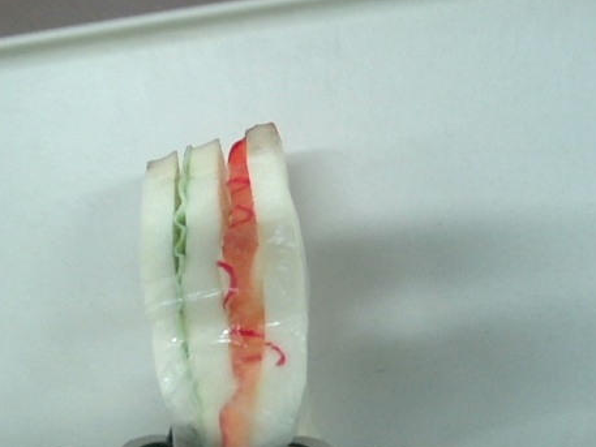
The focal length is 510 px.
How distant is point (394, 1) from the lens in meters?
0.227

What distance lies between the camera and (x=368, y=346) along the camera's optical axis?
0.244m

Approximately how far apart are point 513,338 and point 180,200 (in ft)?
0.600

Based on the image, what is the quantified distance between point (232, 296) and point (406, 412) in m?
0.157

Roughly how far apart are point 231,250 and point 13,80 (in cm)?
15.3

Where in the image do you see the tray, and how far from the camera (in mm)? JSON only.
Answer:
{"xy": [479, 194], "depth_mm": 239}

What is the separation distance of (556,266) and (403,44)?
0.415 ft

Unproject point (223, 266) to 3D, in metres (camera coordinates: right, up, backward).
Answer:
(-0.020, -0.012, -0.135)

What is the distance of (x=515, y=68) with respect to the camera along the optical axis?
0.768ft

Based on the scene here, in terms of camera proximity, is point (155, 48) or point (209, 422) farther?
point (155, 48)

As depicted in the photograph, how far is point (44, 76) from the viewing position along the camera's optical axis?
22.0 cm

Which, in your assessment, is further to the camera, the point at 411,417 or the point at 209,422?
the point at 411,417

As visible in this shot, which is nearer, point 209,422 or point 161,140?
point 209,422

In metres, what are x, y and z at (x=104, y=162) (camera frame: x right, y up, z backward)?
(-0.087, 0.028, -0.226)

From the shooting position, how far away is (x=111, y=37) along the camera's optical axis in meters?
0.221

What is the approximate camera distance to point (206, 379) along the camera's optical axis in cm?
12.1

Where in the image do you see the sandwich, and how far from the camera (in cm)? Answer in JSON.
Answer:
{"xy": [227, 325], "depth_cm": 12.7}

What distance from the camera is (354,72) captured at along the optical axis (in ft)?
0.752

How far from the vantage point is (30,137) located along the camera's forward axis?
223 mm
